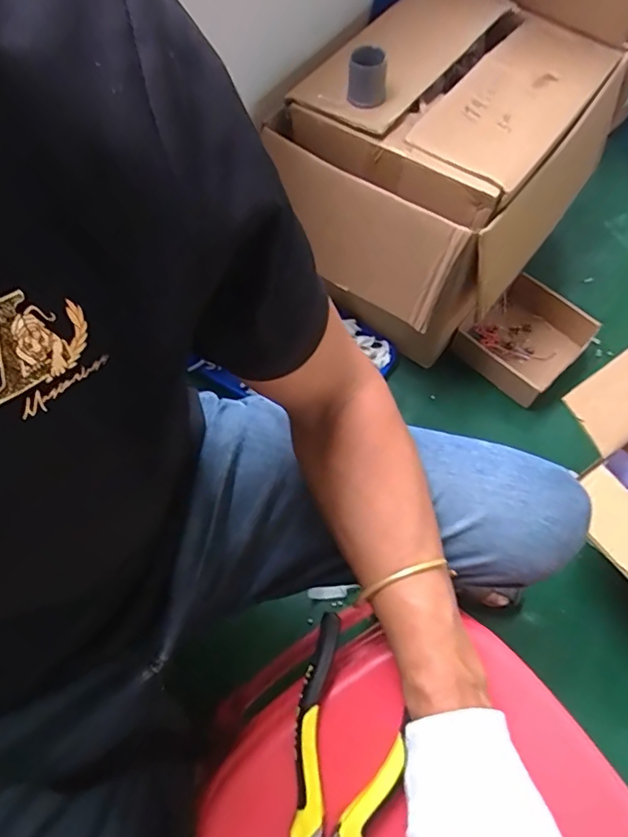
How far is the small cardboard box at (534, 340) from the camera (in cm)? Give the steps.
Opposite edges: (557, 293), (489, 381)
Actual size ≈ 21.1 cm
Size in the image = √((557 - 489)² + (381 - 293)²) = 111 px
Focal length ≈ 520 px
Distance from the camera = focal length × actual size / size in the image = 520 × 21.1 / 111 = 98.8 cm
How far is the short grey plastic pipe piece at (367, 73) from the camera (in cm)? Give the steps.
Opposite edges: (367, 45), (365, 109)
Actual size ≈ 8.5 cm
Size in the image = √((367 - 365)² + (109 - 45)²) = 64 px
Distance from the camera = focal length × actual size / size in the image = 520 × 8.5 / 64 = 69.1 cm
